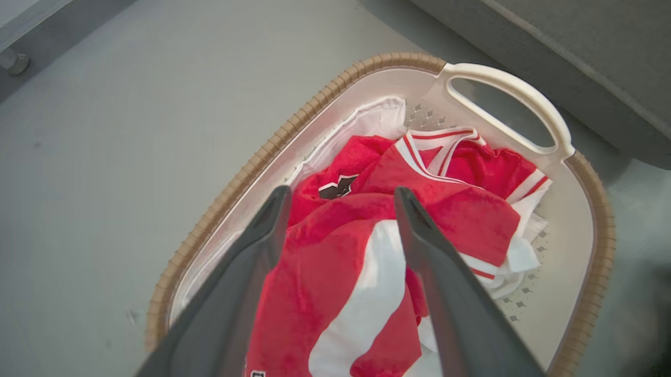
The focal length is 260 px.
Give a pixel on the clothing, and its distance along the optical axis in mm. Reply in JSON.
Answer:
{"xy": [462, 209], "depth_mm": 203}

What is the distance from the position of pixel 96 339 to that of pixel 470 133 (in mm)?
473

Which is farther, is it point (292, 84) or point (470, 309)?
point (292, 84)

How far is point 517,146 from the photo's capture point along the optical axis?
21.6 cm

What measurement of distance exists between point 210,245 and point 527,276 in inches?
9.99

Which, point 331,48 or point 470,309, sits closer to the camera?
point 470,309

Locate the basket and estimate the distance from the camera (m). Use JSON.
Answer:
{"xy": [293, 131], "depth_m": 0.203}

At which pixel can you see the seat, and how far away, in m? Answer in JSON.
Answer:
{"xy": [577, 63], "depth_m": 0.250}

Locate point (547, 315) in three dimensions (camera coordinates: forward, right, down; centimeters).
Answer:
(17.3, 15.0, 8.4)

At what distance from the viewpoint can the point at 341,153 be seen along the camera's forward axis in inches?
9.95

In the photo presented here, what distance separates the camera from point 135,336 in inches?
11.41

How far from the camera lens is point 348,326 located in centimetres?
16.1

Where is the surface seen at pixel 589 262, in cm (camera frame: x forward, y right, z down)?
(16.9, 17.7, 4.5)

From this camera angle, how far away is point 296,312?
0.558ft

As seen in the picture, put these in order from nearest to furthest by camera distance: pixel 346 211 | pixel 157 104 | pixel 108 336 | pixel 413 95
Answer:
pixel 346 211 < pixel 413 95 < pixel 108 336 < pixel 157 104

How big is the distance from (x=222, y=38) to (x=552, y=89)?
0.457m

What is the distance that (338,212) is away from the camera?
188 millimetres

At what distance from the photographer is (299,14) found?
39.7 cm

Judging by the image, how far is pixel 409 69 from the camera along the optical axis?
217 mm

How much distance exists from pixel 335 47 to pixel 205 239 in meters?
0.348
